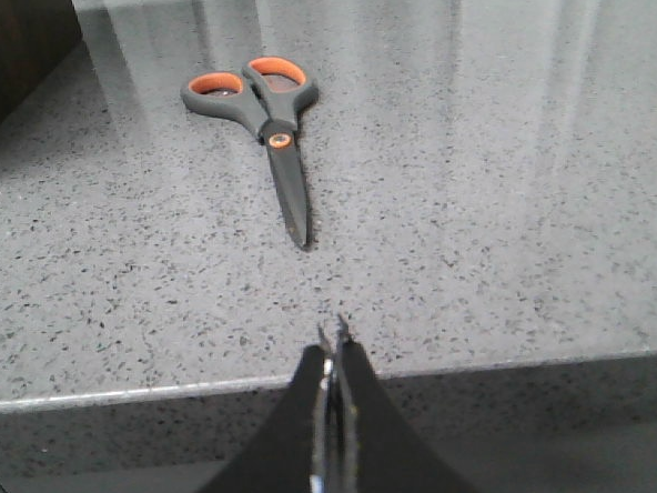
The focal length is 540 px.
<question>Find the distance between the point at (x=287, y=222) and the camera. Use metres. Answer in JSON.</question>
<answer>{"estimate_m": 0.223}</answer>
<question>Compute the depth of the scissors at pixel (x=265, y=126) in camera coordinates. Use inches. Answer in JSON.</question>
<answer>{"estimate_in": 11.3}</answer>
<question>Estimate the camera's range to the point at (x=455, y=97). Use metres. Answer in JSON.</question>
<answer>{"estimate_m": 0.318}</answer>
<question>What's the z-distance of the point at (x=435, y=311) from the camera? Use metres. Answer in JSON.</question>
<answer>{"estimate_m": 0.184}</answer>
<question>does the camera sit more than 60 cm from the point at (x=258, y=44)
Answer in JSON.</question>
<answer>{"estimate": false}</answer>
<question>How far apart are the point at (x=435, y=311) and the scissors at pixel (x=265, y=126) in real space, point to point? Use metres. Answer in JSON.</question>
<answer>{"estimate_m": 0.151}</answer>
